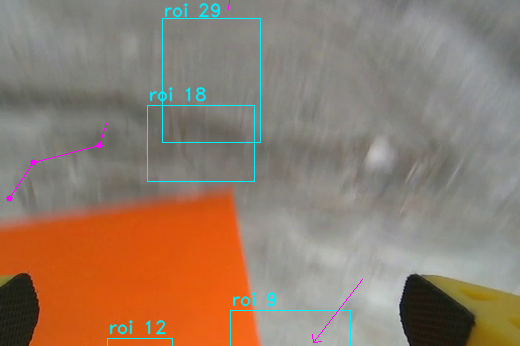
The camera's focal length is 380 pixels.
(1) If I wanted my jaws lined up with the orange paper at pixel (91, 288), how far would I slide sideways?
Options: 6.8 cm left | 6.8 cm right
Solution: 6.8 cm left
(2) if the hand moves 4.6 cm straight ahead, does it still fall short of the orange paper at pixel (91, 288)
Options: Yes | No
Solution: Yes
